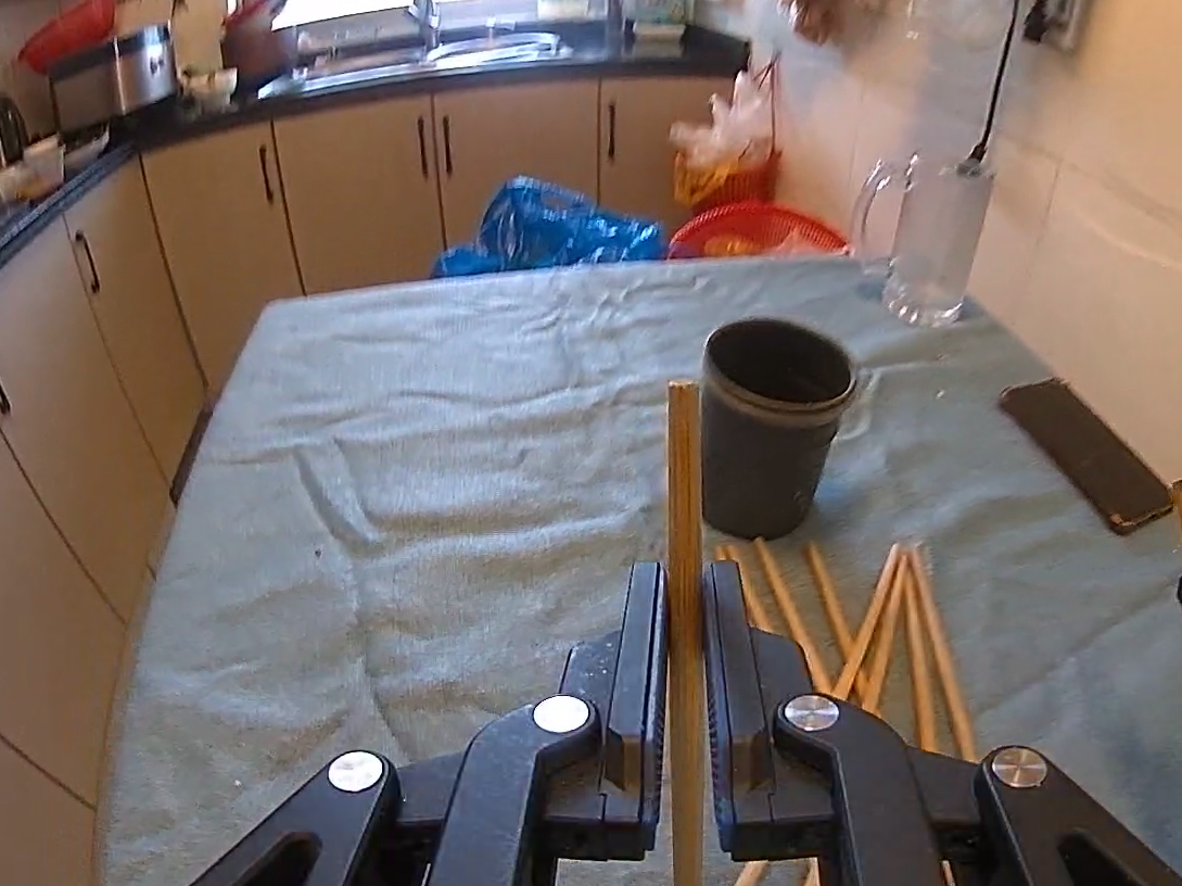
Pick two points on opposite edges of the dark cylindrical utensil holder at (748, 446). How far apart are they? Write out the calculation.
Real size ≈ 12.1 cm
Opposite edges: (778, 320), (778, 535)
Size in the image = 535 - 320 = 215 px
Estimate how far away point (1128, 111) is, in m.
0.52
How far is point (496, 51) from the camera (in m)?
1.40
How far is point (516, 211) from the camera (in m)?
0.95
